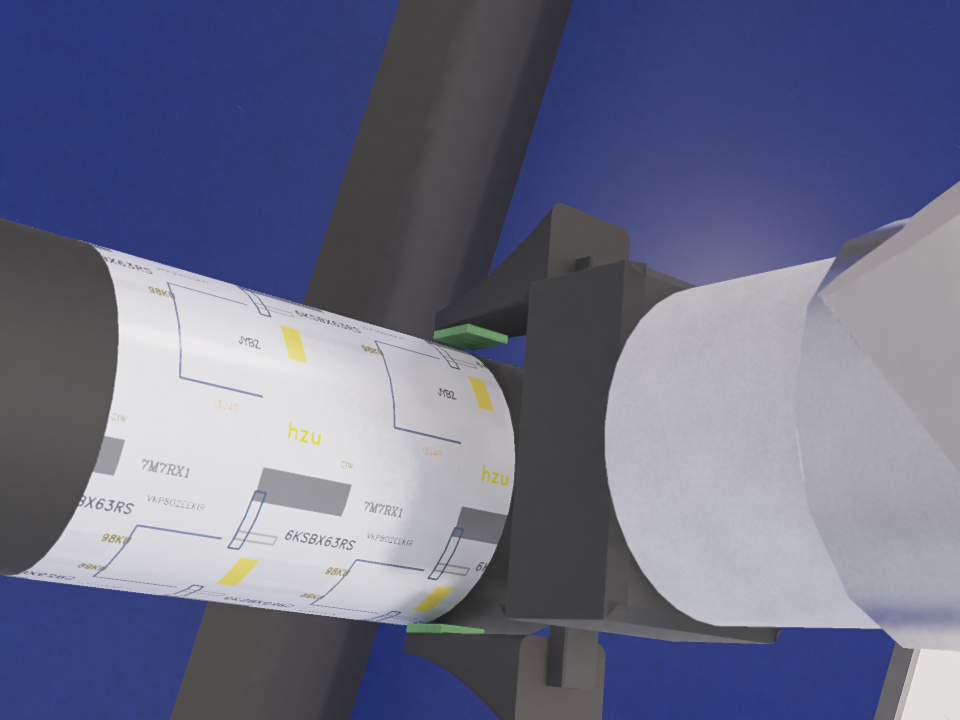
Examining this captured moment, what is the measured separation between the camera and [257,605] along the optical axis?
1.119 feet

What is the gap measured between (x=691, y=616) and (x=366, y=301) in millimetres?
191

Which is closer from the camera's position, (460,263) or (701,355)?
(701,355)

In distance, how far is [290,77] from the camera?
1.522m

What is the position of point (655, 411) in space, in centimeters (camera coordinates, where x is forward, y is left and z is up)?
(27.2, -3.4, -1.0)

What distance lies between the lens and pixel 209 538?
0.307 meters

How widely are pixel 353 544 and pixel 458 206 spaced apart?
0.415m

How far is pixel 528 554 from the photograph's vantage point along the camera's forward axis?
304mm

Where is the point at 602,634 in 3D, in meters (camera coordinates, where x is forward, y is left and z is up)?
(1.480, -0.129, -0.289)

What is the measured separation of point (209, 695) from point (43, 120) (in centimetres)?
120.3

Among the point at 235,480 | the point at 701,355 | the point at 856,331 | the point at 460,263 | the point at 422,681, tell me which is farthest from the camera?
the point at 422,681

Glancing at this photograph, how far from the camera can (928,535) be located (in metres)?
0.226

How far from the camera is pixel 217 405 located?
0.300 meters

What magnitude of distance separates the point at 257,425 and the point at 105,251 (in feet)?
0.168

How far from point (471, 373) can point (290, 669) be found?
0.846 ft

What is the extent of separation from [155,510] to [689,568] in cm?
11.2

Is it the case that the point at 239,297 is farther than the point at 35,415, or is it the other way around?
the point at 239,297

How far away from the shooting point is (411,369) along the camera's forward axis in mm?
345

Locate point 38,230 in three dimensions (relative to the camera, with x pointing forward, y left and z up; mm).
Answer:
(302, 95, 28)

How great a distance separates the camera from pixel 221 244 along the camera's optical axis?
1509 mm

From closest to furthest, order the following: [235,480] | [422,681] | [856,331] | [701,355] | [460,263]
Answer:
1. [856,331]
2. [701,355]
3. [235,480]
4. [460,263]
5. [422,681]

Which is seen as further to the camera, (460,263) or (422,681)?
(422,681)

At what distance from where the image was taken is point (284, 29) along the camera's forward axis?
1.526 meters
